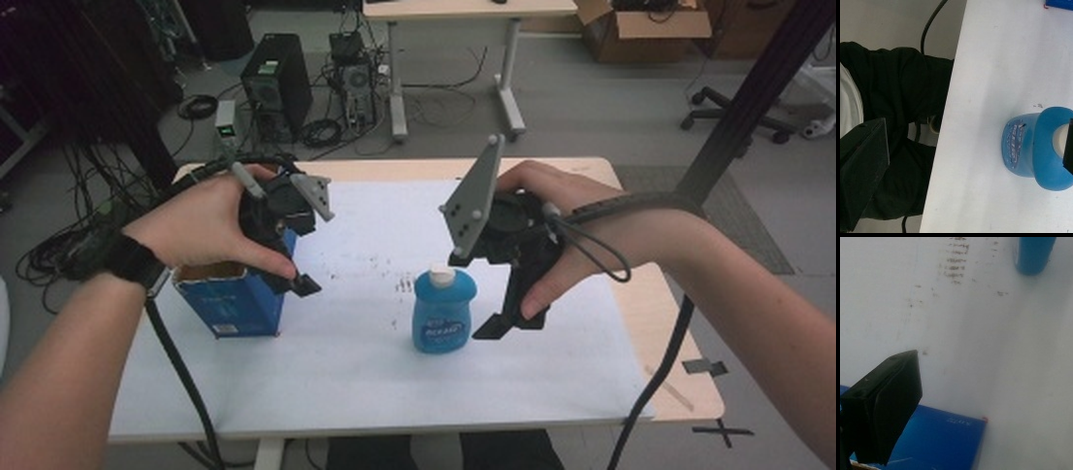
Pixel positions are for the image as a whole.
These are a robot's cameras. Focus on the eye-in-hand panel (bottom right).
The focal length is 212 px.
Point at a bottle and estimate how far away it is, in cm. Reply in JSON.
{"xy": [1032, 254], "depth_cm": 24.2}
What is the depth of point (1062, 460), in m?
0.305
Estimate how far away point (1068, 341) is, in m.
0.302
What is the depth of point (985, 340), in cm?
31.3
